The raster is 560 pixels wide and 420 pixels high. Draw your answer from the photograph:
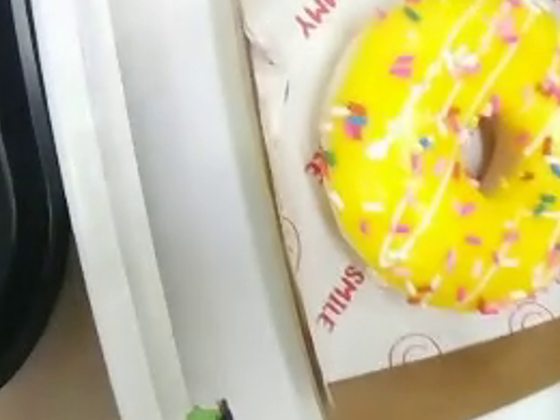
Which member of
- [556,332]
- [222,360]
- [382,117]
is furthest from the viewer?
[556,332]

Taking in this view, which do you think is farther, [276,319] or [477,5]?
[276,319]

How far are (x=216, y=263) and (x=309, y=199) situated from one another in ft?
0.10

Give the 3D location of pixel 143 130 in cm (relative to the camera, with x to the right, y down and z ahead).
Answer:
(-3.6, -2.0, 19.9)

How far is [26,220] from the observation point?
20.2 centimetres

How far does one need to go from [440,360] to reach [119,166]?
11.5cm

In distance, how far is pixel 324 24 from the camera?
0.668 ft

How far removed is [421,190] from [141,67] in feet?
0.26

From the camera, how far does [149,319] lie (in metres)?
0.20

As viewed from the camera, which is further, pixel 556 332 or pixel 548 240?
pixel 556 332

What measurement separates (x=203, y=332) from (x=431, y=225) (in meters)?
0.07

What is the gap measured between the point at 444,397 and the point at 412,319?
26 millimetres

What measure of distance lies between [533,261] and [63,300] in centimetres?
12.9

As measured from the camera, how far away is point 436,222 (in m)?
0.19

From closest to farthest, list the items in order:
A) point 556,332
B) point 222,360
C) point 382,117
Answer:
point 382,117
point 222,360
point 556,332

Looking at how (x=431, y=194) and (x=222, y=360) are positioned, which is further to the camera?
(x=222, y=360)

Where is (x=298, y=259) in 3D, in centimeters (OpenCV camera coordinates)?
(0.5, 1.4, 21.7)

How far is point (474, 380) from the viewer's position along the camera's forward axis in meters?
0.23

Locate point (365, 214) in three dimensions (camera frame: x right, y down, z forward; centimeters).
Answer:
(2.1, 0.1, 19.3)

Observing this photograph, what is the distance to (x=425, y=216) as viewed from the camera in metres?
0.19

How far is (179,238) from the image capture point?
8.12 inches

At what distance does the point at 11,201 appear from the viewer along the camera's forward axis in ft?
0.66

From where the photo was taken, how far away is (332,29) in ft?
0.67
